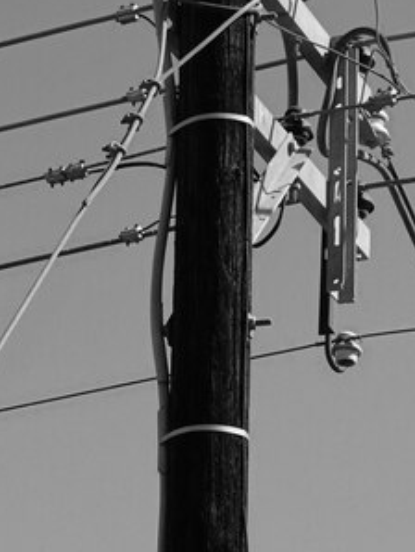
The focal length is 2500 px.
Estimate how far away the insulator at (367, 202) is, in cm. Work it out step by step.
Edge pixels: (363, 186), (363, 220)
Physical span ≈ 14.8 cm
Span in pixels = 220 - 186 = 34 px
Distance from the camera = focal length · physical span / span in pixels = 2500 · 14.8 / 34 = 1088.2 cm
